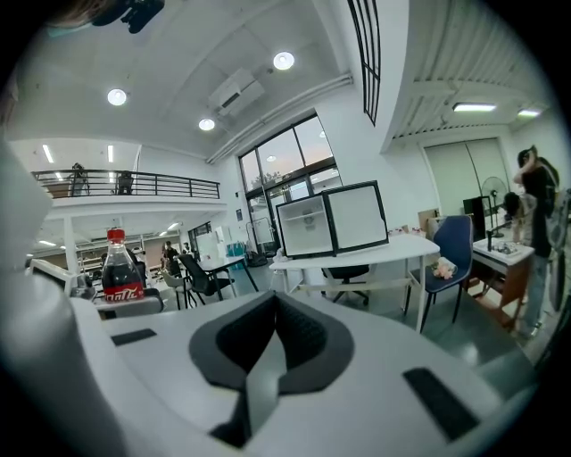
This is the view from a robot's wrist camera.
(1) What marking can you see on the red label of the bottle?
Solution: The red label has white, flowing script lettering on it.
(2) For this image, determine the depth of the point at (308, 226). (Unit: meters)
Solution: 1.32 m from the camera.
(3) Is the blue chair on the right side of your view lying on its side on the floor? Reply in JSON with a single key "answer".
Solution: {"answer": "no"}
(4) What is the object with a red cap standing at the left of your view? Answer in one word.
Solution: Bottle
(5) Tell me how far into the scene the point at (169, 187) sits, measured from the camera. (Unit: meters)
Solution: The depth is 3.71 m.
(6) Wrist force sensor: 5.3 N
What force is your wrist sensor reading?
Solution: My wrist force sensor reads 5.3 N.
